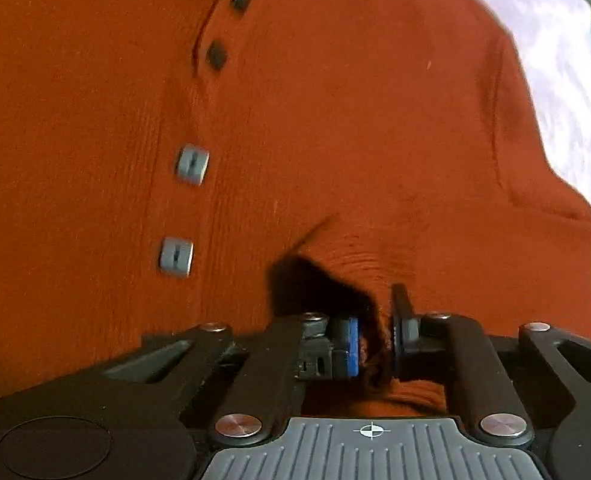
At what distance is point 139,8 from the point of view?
0.449ft

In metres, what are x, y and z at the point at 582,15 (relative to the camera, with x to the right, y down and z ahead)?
(0.427, -0.337, 0.517)

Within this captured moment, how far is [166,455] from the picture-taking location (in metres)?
0.059

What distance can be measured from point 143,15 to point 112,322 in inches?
4.02

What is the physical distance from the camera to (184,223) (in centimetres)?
14.3

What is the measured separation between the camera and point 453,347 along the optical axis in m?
0.086

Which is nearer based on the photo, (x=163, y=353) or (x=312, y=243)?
(x=163, y=353)

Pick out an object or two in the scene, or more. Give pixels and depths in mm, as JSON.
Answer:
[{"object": "rust-red knit sweater", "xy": [68, 60], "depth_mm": 121}]

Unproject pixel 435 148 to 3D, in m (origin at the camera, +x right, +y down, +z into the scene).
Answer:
(0.074, -0.048, 0.227)

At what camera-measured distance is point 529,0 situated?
37.1cm

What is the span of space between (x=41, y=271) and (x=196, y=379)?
63 millimetres

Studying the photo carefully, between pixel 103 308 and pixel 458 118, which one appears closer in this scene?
pixel 103 308

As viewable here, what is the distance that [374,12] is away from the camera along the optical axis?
0.699 ft

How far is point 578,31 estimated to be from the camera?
475 millimetres

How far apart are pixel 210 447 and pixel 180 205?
3.64 inches

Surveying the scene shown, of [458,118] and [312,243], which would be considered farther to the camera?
[458,118]

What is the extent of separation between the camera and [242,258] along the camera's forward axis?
155 millimetres
